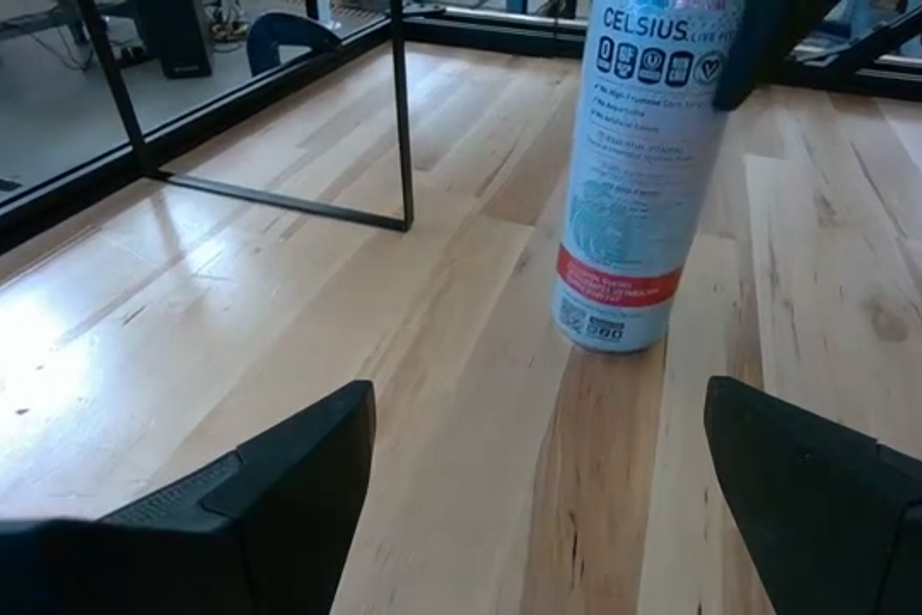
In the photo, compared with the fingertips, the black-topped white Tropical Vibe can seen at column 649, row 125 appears higher.
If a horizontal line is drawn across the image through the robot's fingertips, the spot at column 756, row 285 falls above it.
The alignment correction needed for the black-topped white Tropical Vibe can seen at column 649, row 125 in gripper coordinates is 45 millimetres right and 51 millimetres up.
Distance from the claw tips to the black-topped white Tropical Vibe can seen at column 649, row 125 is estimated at 126 millimetres.
